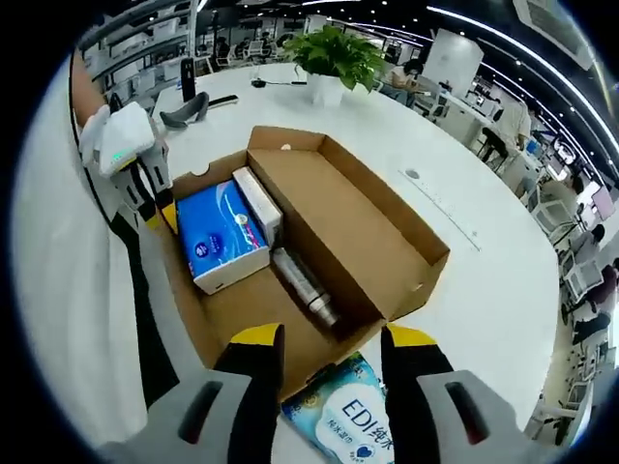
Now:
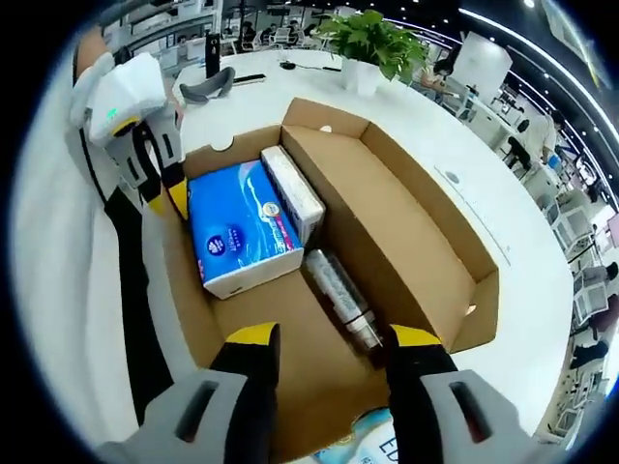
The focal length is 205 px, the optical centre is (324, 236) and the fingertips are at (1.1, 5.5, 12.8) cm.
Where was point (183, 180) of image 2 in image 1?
[172, 202]
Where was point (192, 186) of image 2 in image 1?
[180, 205]
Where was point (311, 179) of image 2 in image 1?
[272, 192]
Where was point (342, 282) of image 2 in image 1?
[301, 271]
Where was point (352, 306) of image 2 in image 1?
[310, 290]
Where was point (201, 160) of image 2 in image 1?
[185, 184]
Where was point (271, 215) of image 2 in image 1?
[241, 223]
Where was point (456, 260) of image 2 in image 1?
[408, 247]
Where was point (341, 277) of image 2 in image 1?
[300, 267]
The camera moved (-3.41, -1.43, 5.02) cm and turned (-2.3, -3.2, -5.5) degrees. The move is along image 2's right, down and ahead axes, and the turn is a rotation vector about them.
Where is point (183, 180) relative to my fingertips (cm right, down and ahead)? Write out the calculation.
Match in image 1: (172, 202)
Lens distortion: too large to triangulate
Estimated depth ≈ 16.9 cm
Right of the camera ≈ -14.6 cm
Down from the camera ≈ -5.8 cm
From the fingertips = (right, down, depth) − fingertips = (-14.6, -5.8, 16.9) − (1.1, 5.5, 12.8) = (-15.7, -11.3, 4.1) cm
Between the fingers? no
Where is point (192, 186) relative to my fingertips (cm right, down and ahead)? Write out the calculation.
Match in image 1: (180, 205)
Lens distortion: too large to triangulate
Estimated depth ≈ 19.1 cm
Right of the camera ≈ -14.8 cm
Down from the camera ≈ -5.7 cm
From the fingertips = (right, down, depth) − fingertips = (-14.8, -5.7, 19.1) − (1.1, 5.5, 12.8) = (-15.9, -11.2, 6.3) cm
Between the fingers? no
